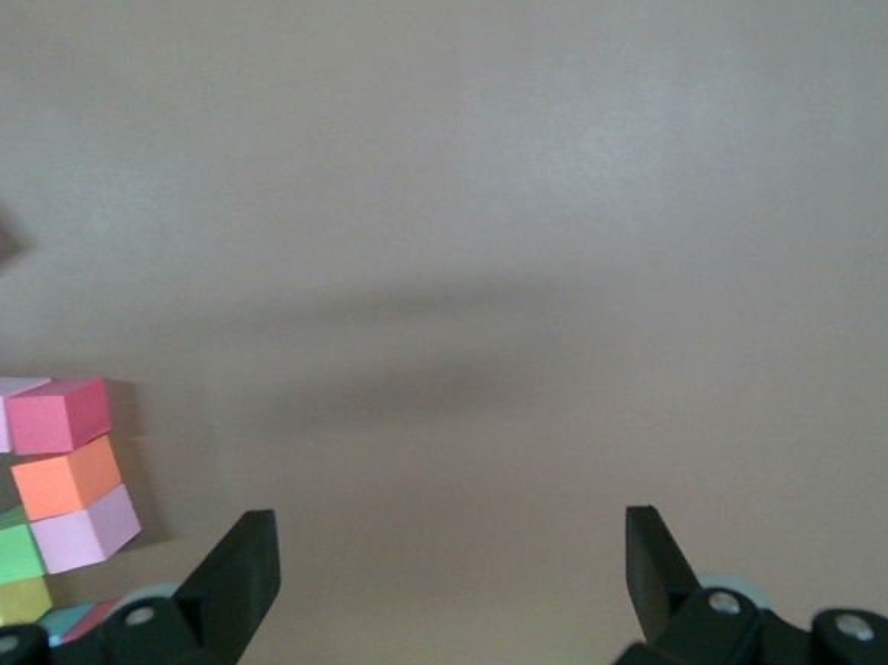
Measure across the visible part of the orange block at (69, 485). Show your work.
Real span ≈ 5.9 cm
Opposite edges: (60, 456), (78, 510)
Span in the image = √((78 - 60)² + (510 - 456)²) = 57 px
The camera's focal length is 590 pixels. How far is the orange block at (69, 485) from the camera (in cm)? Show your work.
Distance = focal length × real span / span in the image = 590 × 5.9 / 57 = 61.1 cm
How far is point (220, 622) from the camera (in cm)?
12.1
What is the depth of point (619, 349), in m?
0.606
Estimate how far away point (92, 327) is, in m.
0.631
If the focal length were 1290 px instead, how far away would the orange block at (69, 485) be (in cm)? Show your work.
Distance = focal length × real span / span in the image = 1290 × 5.9 / 57 = 133.5 cm
